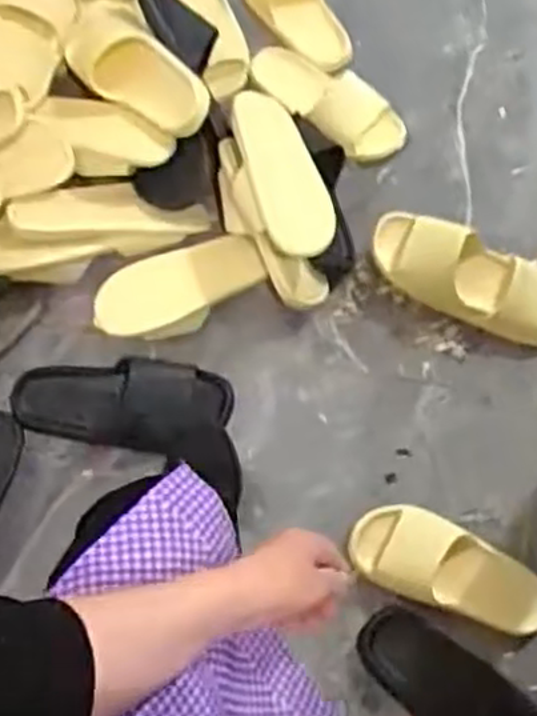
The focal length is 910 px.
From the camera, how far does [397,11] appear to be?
4.892ft

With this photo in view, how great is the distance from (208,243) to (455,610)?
596mm

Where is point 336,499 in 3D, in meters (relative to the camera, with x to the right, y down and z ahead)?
(0.090, 0.186, 1.199)

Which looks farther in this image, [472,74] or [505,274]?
[472,74]

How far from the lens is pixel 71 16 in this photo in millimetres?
1349

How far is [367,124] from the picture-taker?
1378 mm

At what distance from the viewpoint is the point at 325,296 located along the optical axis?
1254 millimetres

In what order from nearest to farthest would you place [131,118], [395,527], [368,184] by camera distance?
1. [395,527]
2. [131,118]
3. [368,184]

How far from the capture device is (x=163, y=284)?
1264 mm

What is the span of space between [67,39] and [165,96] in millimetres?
182

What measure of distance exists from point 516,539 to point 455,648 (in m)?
0.162

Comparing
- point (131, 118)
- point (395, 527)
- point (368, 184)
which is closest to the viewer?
point (395, 527)

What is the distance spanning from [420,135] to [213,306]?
419 mm

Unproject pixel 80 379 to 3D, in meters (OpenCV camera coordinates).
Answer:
(-0.246, 0.027, 1.240)

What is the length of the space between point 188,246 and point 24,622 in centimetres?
83.4

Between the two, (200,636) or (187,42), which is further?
(187,42)

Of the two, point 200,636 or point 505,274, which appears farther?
point 505,274

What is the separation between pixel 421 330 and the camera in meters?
1.259

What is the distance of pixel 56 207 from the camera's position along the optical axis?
49.27 inches

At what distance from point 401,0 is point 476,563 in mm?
937

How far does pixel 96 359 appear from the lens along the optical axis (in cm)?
125.2

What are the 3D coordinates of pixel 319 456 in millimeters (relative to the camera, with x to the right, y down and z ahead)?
(69, 132, 1222)

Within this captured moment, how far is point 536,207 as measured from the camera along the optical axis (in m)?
1.348
